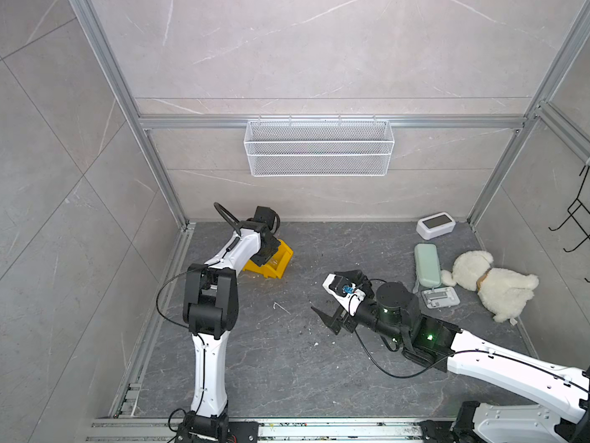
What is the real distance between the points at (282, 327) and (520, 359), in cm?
63.7
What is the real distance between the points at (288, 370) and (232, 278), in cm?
40.6
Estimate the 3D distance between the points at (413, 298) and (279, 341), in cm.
51.8
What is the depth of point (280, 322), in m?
0.952
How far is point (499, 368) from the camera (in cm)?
47.2
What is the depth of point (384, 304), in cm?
52.1
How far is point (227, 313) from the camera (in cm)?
58.3
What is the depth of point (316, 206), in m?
1.215
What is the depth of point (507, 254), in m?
1.092
